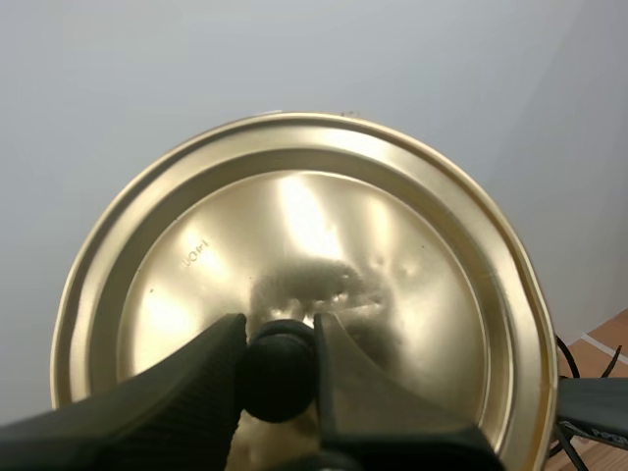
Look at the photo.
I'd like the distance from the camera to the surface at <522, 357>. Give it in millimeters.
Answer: 124 millimeters
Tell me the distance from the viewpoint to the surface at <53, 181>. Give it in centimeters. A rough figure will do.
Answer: 35 centimeters
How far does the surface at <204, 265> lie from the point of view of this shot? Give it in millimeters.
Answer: 145 millimeters
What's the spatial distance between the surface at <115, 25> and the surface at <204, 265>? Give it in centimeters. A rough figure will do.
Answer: 30 centimeters
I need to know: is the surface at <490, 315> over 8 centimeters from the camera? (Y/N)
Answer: Y
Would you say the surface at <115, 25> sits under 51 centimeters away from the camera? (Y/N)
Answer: Y
